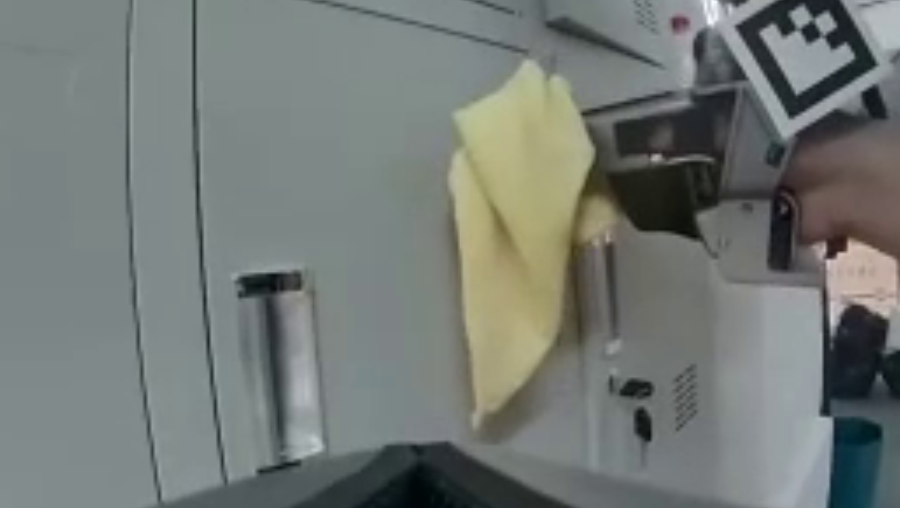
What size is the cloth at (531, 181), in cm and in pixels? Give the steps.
Real size ≈ 17.1 cm
Edge pixels: (520, 65), (548, 354)
Size in the image = sqrt((548 - 520)^2 + (354 - 65)^2) = 290 px
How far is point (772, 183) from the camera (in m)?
0.227
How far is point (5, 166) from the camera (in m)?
0.182
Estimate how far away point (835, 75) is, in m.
0.203
